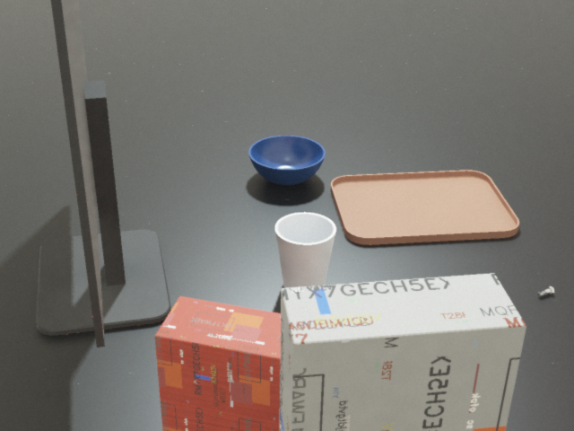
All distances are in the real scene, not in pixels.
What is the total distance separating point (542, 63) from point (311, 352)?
1.537 m

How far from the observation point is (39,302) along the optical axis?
1094 mm

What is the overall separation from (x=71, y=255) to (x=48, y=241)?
0.053 m

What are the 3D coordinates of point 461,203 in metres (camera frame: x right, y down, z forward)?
(0.279, -0.019, 1.344)

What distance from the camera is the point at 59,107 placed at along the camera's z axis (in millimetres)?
1654

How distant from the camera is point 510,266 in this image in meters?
1.198

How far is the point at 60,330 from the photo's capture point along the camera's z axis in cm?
104.7

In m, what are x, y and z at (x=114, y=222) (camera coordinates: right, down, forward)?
(-0.222, 0.009, 1.080)

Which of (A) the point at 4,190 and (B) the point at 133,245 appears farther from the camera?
(A) the point at 4,190

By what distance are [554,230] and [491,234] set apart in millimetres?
106

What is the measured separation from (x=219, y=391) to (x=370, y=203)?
26.05 inches

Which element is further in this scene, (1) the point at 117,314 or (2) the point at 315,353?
(1) the point at 117,314

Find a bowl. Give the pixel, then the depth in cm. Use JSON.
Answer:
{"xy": [286, 158], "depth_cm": 144.8}

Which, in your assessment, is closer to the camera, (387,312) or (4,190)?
(387,312)

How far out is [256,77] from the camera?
1.802 m

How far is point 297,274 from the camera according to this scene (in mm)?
1106

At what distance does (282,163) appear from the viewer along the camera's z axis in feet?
4.738

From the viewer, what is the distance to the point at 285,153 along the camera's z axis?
1449 mm

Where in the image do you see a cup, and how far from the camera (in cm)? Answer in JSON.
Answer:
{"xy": [304, 256], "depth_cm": 108.4}
